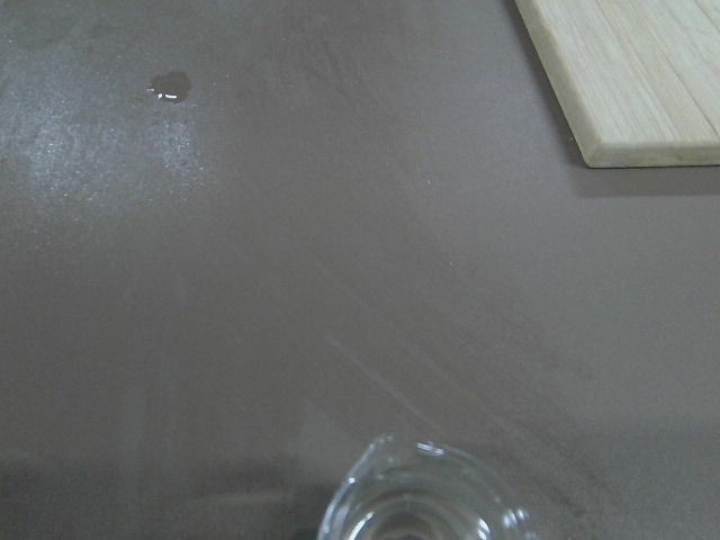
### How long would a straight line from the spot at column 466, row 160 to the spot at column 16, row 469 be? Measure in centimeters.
23.3 centimeters.

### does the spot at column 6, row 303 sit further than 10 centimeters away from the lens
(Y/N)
Y.

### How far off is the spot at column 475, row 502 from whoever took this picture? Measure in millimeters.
175 millimeters.

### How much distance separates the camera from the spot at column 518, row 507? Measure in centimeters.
17.8 centimeters.

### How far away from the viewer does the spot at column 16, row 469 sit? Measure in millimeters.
178 millimeters.

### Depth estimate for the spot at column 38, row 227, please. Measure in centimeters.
23.6 centimeters.

